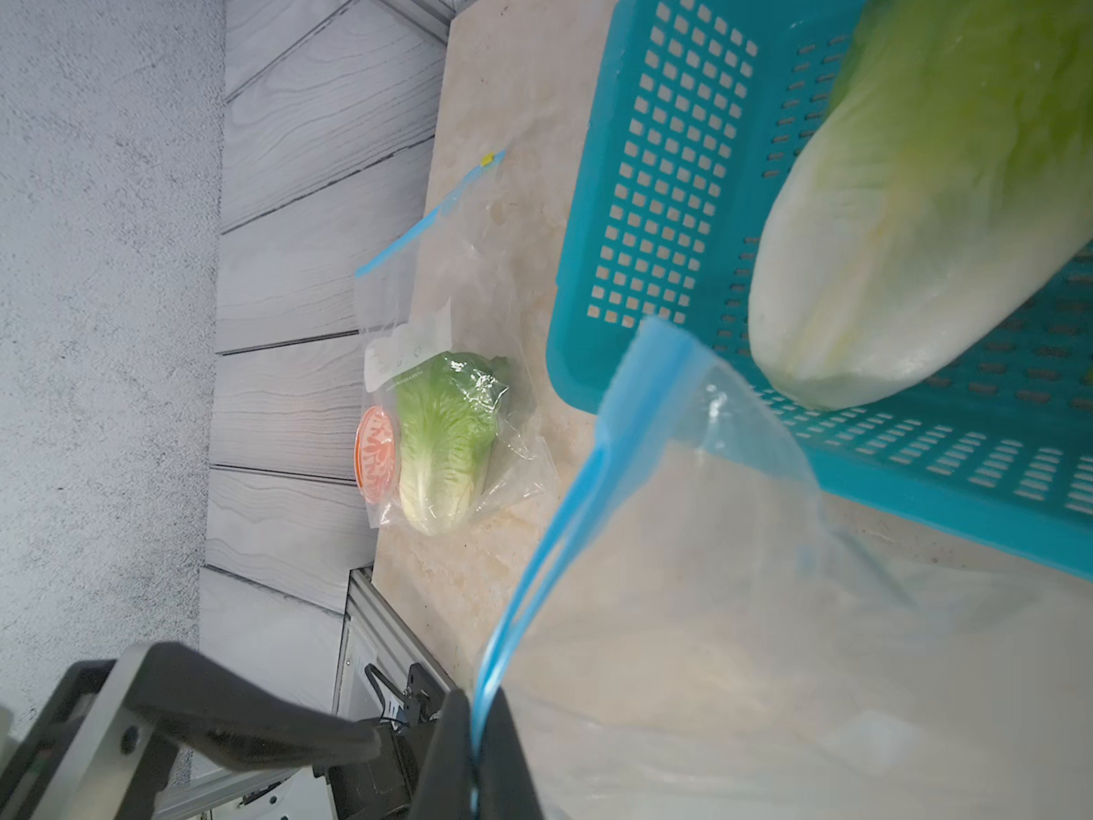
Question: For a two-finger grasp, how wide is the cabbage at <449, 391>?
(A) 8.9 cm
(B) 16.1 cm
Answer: (A) 8.9 cm

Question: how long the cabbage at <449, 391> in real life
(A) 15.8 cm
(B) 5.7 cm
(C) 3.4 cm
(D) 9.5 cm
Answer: (A) 15.8 cm

